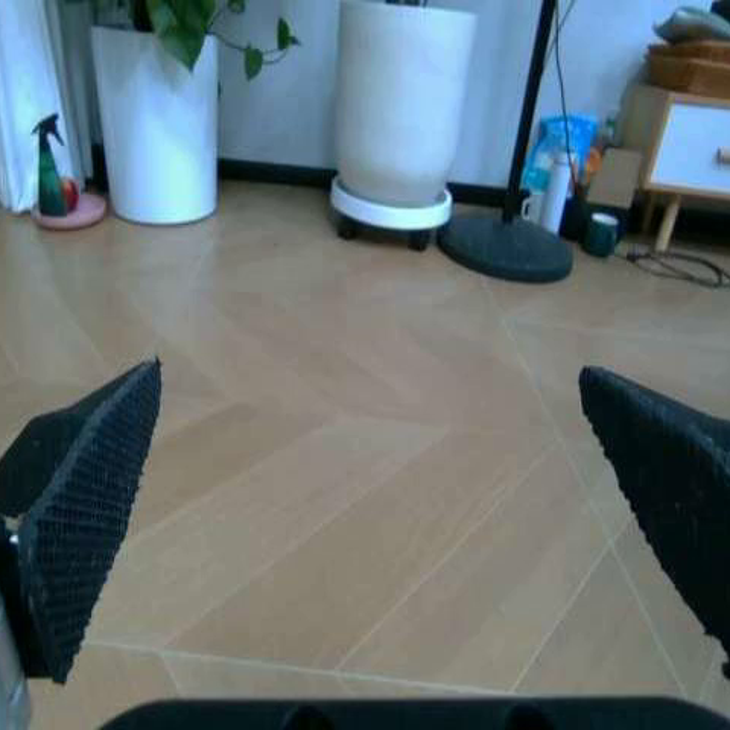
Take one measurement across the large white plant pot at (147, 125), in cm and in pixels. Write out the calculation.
Actual span ≈ 33.8 cm
Edge pixels: (102, 125), (216, 125)
Apparent span = 216 - 102 = 114 px
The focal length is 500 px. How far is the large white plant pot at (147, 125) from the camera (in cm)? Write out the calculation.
Depth = focal length × actual span / apparent span = 500 × 33.8 / 114 = 148.2 cm
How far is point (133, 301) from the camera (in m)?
1.154
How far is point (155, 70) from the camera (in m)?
1.373
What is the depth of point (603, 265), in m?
1.540
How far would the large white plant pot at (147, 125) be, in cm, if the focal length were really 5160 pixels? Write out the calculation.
Depth = focal length × actual span / apparent span = 5160 × 33.8 / 114 = 1529.9 cm
